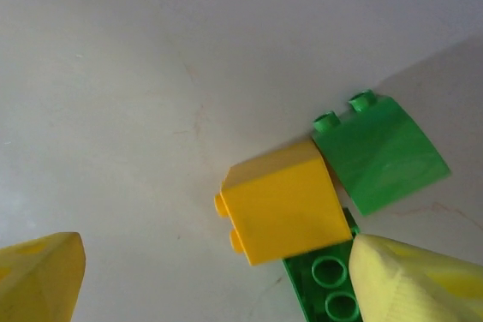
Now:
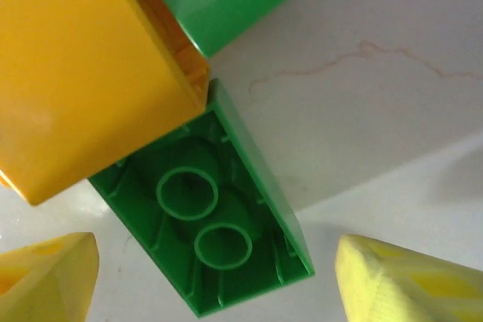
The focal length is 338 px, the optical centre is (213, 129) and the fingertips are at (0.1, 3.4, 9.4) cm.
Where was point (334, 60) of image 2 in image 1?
[416, 209]
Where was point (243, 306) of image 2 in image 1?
out of view
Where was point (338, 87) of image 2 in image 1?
[417, 224]
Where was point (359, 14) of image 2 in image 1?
[434, 188]
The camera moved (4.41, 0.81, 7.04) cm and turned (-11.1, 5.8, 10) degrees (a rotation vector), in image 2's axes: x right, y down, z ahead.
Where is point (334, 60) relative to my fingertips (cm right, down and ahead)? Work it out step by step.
Match in image 1: (416, 209)
Lens distortion: small
Without the rotation = (416, 209) rotated by (11.1, -5.8, -10) degrees = (374, 109)
Shift in y = 109 - 60 = 49 px
Pixels from centre = 109 - 129 = -20 px
Depth = (focal length * move down - pixels from centre * move ahead) / shift = (338 * 0.81 - (-20) * 7.04) / 49 = (273.78 - (-140.8)) / 49 = 414.58 / 49 = 8.5 cm
Right of the camera = (x - centre x) * depth / focal length = (334 - 213) * 8.5 / 338 = 3.0 cm
Down from the camera = (y - centre y) * depth / focal length = (60 - 129) * 8.5 / 338 = -1.7 cm
From the fingertips = (right, down, depth) - fingertips = (3.0, -1.7, 8.5) - (0.1, 3.4, 9.4) = (2.9, -5.1, -0.9) cm
Would the fingertips close on that exact spot? no
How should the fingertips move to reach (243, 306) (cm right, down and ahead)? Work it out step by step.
Match in image 1: out of view, so can't triangulate
Estimated depth: about 11.2 cm
Right of the camera = (x - centre x) * depth / focal length = (243 - 213) * 11.2 / 338 = 1.0 cm
Down from the camera = (y - centre y) * depth / focal length = (306 - 129) * 11.2 / 338 = 5.9 cm
From the fingertips = (right, down, depth) - fingertips = (1.0, 5.9, 11.2) - (0.1, 3.4, 9.4) = (0.9, 2.5, 1.8) cm
Would the fingertips close on that exact spot? no
